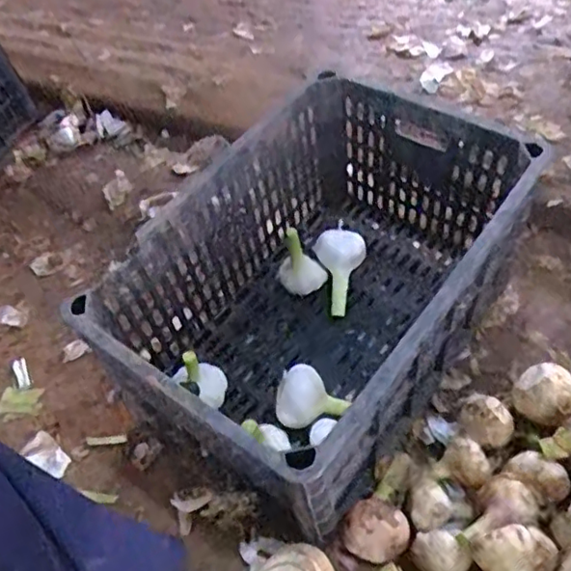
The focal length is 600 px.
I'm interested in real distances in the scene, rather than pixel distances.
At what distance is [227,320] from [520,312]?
381 mm

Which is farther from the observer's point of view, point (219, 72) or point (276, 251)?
point (219, 72)

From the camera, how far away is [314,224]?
89.2cm

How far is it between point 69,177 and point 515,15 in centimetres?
88.7

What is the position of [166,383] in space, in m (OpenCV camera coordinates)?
(-0.103, 0.085, 0.519)

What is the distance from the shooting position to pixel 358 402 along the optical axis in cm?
47.7

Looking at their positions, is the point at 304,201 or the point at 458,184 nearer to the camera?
the point at 458,184

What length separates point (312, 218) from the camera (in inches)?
34.93

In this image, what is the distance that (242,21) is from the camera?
4.177 ft

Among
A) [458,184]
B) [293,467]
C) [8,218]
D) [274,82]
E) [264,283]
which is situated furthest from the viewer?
[274,82]

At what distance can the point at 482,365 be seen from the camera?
74.6 cm

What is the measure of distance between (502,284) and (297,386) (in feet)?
1.06

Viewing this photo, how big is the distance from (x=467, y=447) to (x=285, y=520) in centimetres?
20.5

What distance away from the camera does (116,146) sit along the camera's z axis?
1.12m

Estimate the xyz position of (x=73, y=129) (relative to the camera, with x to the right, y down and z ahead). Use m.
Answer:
(-0.392, -0.288, 1.113)

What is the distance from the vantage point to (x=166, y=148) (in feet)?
3.62

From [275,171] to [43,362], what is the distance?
16.27 inches

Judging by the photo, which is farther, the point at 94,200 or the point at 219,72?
the point at 219,72

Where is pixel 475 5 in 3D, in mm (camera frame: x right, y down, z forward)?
(389, -576, 1235)

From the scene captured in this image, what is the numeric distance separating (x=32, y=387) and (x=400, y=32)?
917mm

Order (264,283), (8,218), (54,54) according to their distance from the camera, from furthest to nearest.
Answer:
(54,54)
(8,218)
(264,283)

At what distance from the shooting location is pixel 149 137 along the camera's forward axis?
109.7 cm

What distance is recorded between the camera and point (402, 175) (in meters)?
0.80
